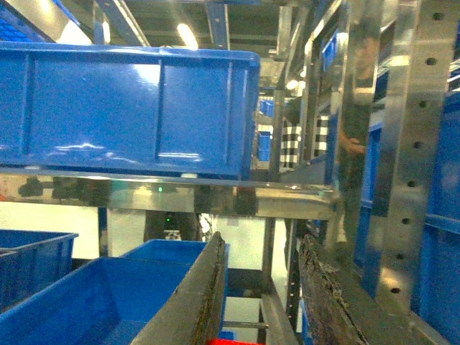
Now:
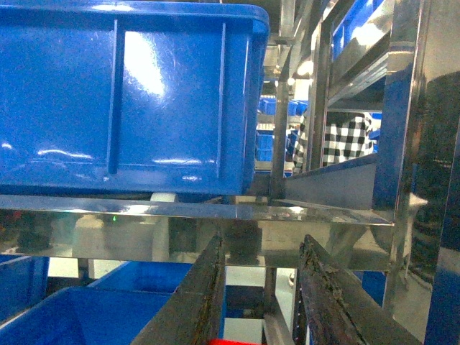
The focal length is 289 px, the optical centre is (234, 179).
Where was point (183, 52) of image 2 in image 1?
[203, 81]
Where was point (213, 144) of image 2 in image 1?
[222, 141]
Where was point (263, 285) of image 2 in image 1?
[261, 269]
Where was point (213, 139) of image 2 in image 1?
[222, 138]
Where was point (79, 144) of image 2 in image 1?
[133, 141]
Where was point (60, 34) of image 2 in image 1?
[122, 68]
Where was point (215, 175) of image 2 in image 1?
[223, 162]
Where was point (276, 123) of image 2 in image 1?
[274, 125]
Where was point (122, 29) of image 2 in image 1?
[164, 65]
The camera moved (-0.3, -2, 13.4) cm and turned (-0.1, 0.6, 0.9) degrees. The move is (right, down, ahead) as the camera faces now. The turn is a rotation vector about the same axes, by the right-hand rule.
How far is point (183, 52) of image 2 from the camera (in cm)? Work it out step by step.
Match in image 1: (203, 81)
Lens distortion: small
Without the rotation = (203, 81) rotated by (0.1, -0.6, -0.9) degrees = (198, 81)
Disparity in y = 81 - 52 = 29 px
Pixels from centre = 81 - 179 = -98 px
Depth = (focal length * move down - pixels from centre * move ahead) / disparity = (289 * (-2) - (-98) * 13.4) / 29 = (-578 - (-1313.2)) / 29 = 735.2 / 29 = 25.4 cm
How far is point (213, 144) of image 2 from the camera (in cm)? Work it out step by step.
Match in image 1: (222, 141)
Lens distortion: small
Without the rotation = (222, 141) rotated by (0.1, -0.6, -0.9) degrees = (218, 141)
Disparity in x = 218 - 213 = 5 px, too small to triangulate
Estimated depth: about 26.5 cm
